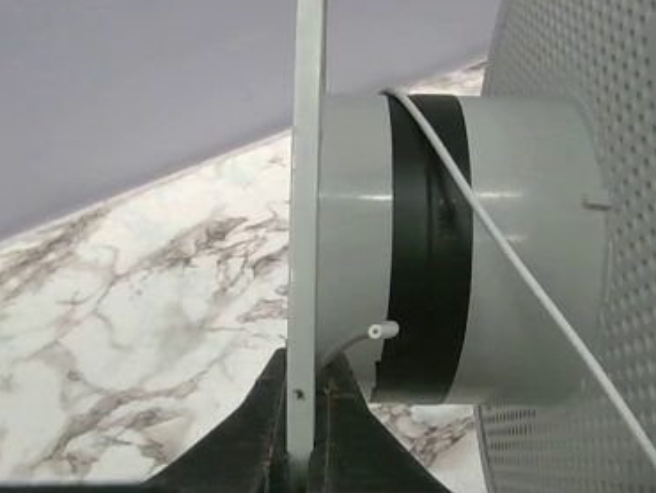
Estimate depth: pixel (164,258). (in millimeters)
That's 639 mm.
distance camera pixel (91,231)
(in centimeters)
About 66.3 cm from the camera.
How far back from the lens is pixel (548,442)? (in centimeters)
17.1 cm, roughly.
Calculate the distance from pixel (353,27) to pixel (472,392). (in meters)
Best guess: 0.512 m.
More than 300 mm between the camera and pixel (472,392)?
no
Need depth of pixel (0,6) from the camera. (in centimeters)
Maybe 48.3 cm.
